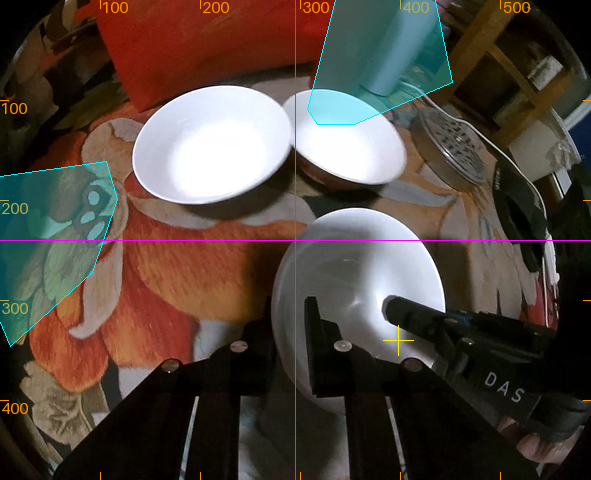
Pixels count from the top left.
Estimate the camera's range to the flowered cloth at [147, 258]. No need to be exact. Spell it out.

fifteen centimetres

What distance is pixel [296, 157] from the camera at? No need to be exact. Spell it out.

fifteen centimetres

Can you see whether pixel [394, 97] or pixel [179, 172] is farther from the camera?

pixel [394, 97]

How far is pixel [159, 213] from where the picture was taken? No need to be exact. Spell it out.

sixteen centimetres

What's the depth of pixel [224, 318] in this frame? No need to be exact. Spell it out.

fifteen centimetres

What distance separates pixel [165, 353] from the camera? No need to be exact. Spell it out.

thirteen centimetres

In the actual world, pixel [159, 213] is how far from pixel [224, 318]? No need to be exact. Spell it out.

ten centimetres

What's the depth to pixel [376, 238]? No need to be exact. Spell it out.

thirteen centimetres

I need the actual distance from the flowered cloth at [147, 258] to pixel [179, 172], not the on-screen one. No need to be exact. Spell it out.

seven centimetres

